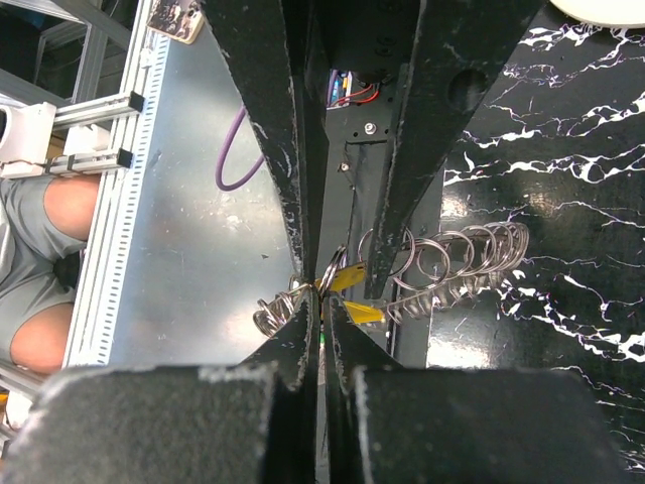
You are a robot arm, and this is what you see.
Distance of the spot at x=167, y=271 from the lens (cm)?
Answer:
Depth: 60.4 centimetres.
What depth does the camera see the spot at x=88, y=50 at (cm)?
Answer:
Approximately 204.0 centimetres.
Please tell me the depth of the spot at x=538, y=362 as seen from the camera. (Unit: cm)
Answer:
The spot at x=538, y=362 sits about 35.6 centimetres away.
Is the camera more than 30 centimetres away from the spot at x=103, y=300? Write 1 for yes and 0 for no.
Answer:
1
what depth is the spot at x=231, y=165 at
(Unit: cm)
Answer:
I'd estimate 57.8 centimetres.
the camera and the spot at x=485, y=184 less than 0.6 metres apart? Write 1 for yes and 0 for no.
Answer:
1
